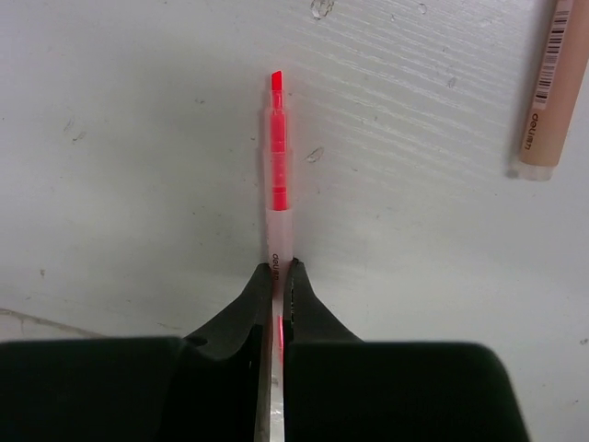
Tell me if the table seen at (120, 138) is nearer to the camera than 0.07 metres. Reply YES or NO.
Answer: NO.
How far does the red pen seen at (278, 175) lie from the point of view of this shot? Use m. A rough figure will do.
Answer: Its depth is about 0.13 metres.
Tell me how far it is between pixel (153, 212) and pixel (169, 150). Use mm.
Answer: Estimated: 26 millimetres.
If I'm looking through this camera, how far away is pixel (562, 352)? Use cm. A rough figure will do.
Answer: It's about 16 centimetres away.
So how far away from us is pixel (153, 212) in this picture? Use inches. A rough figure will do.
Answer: 5 inches.
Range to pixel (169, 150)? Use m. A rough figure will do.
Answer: The camera is 0.13 metres from pixel (169, 150).
